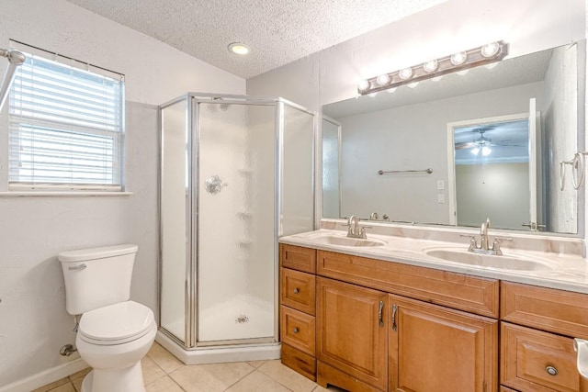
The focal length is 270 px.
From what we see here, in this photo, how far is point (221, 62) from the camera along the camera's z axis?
2.53 meters

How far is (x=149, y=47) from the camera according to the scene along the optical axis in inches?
83.2

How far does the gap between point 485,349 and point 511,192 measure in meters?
0.93

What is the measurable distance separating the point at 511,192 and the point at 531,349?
89cm

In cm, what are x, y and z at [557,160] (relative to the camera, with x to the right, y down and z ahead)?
(141, -19, 144)

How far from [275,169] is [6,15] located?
5.76 feet

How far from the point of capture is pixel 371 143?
6.87ft

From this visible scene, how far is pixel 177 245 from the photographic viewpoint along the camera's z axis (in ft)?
6.64

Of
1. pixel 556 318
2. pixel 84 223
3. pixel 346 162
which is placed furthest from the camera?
pixel 346 162

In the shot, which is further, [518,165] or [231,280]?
[231,280]

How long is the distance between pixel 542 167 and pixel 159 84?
2665 mm

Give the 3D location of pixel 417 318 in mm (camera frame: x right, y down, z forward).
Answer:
(592, 586, 1292)

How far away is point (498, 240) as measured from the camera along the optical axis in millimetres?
1507

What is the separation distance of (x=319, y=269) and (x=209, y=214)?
35.8 inches

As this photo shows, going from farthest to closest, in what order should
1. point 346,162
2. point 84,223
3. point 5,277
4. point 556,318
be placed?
point 346,162, point 84,223, point 5,277, point 556,318

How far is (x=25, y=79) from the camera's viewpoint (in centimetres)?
158

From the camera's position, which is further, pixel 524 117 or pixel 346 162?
pixel 346 162

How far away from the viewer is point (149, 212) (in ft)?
6.95

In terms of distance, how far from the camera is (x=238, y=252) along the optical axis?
2.06 metres

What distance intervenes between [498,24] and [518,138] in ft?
2.23

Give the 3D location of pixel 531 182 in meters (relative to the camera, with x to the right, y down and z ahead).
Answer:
(1.33, -0.08, 1.51)

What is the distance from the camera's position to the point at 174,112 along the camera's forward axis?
2.07m

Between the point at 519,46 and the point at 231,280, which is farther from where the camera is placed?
the point at 231,280
